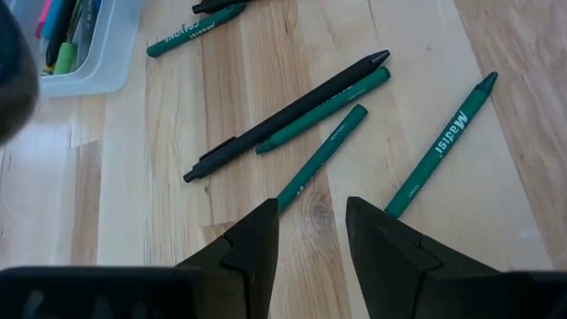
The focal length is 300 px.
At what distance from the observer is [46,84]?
227mm

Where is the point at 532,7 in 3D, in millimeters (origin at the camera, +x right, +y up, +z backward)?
(127, 77, -150)

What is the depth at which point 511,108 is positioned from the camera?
0.142m

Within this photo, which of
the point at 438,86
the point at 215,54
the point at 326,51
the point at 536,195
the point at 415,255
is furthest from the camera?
the point at 215,54

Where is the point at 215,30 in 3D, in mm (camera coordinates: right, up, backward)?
(-51, 97, -225)

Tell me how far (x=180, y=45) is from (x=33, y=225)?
189mm

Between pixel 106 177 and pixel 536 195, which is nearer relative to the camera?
pixel 536 195

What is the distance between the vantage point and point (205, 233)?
0.609ft

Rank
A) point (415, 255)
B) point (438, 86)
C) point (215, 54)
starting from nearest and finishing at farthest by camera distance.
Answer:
point (415, 255)
point (438, 86)
point (215, 54)

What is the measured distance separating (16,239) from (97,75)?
15.6cm

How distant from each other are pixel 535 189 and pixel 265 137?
13.6 cm

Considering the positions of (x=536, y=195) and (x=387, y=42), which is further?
(x=387, y=42)

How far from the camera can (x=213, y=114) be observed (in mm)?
206

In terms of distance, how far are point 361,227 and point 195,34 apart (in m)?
0.202

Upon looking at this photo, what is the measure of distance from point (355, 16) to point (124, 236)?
0.696ft

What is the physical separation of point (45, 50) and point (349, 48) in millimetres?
281

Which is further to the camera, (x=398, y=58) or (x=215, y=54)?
(x=215, y=54)

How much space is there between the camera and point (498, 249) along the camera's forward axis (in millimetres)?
131

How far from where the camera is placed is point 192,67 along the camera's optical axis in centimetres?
22.4

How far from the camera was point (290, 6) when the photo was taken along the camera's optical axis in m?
0.205

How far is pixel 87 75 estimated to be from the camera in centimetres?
21.5

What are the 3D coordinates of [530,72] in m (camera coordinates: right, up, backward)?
(0.120, 0.042, -0.143)

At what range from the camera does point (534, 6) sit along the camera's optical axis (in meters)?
0.149
